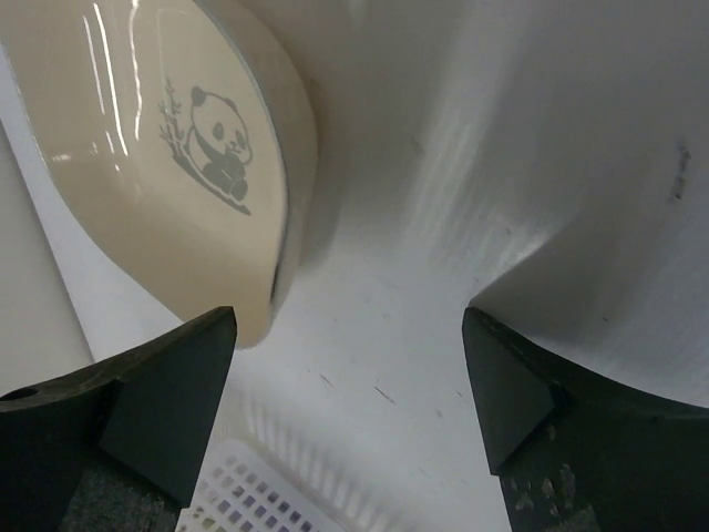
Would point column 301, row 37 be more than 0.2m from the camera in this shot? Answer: Nope
